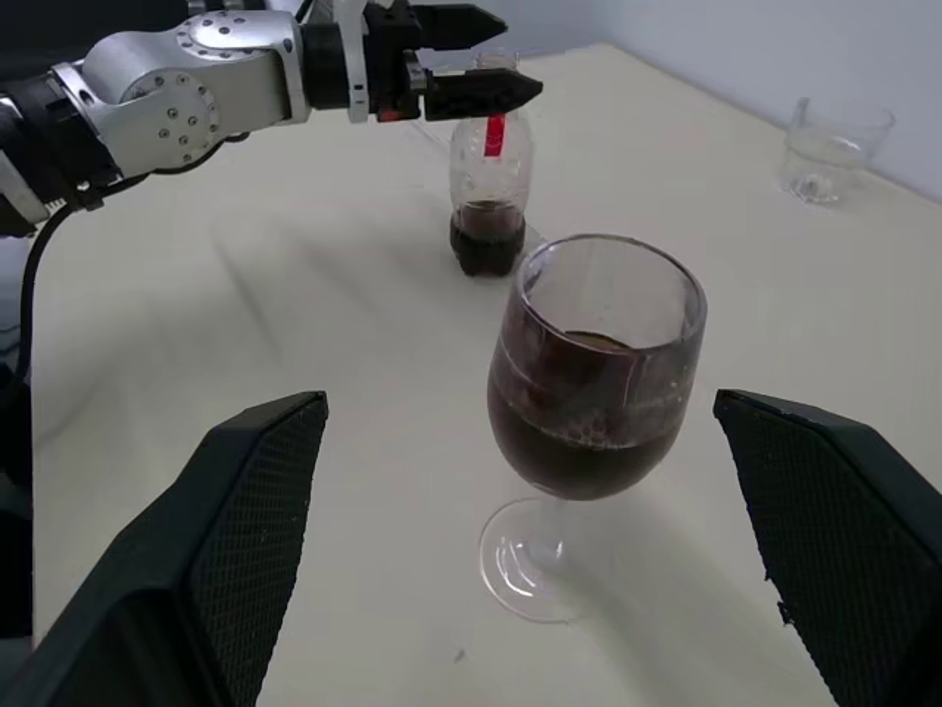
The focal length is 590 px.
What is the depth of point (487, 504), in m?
0.32
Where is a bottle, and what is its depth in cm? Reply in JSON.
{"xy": [492, 148], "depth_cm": 38.9}
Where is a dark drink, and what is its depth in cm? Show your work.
Location: (489, 229)
Endpoints: (451, 238), (523, 238)
Apparent size = 523 - 451 = 72 px
Real size ≈ 5.5 cm
Distance from the camera = focal length · real size / apparent size = 590 · 5.5 / 72 = 45.1 cm
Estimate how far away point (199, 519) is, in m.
0.06
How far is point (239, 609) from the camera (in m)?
0.07
